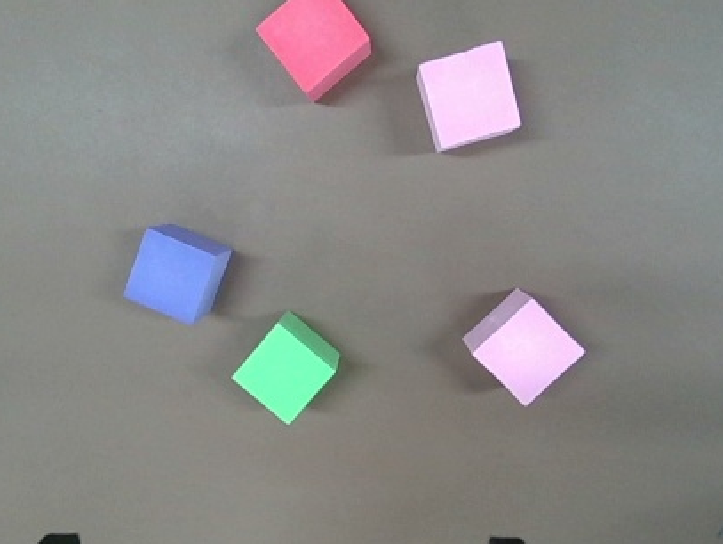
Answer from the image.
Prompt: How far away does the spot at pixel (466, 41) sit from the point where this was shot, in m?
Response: 0.566

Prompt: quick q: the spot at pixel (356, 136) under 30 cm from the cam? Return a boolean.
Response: False

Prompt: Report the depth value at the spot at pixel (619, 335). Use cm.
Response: 59.0

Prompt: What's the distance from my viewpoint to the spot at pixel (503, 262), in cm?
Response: 58.6

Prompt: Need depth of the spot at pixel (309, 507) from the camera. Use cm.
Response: 61.8

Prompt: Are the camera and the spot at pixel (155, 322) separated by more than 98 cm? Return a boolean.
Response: False

